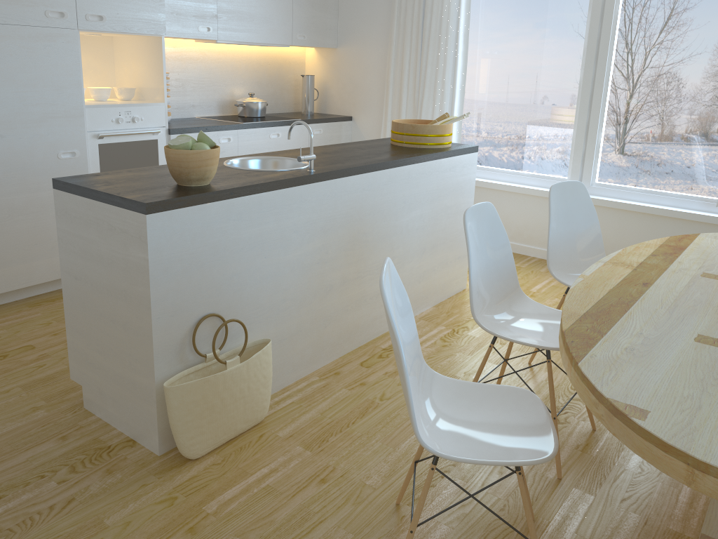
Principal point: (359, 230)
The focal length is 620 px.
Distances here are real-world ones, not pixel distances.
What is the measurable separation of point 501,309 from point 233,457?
3.90ft

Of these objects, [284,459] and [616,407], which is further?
[284,459]

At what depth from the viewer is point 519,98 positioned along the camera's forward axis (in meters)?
4.84

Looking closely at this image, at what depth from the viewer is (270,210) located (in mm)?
2506

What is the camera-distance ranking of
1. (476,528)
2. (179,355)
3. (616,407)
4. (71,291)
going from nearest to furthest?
(616,407)
(476,528)
(179,355)
(71,291)

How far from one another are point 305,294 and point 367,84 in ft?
10.5

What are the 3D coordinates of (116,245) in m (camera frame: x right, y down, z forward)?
(-0.85, 0.05, 2.19)

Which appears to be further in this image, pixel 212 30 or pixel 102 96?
pixel 212 30

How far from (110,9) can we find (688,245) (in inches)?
132

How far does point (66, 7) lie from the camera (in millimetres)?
3486

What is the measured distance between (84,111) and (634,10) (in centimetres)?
364

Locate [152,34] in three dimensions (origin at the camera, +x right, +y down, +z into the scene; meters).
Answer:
(-1.31, -1.25, 3.94)

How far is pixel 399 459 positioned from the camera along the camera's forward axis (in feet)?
7.59

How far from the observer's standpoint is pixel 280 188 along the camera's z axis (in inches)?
99.6

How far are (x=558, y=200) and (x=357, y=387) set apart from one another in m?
1.31

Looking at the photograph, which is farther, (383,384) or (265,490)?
(383,384)

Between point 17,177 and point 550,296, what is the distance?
3275 mm

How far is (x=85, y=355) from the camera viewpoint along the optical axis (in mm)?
2477

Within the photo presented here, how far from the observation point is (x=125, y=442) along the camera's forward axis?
235cm

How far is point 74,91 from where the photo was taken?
3.61 metres

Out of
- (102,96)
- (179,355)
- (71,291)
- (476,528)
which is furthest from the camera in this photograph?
(102,96)

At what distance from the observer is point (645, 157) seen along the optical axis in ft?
14.3

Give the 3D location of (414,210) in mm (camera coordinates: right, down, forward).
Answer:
(302, -110, 3409)
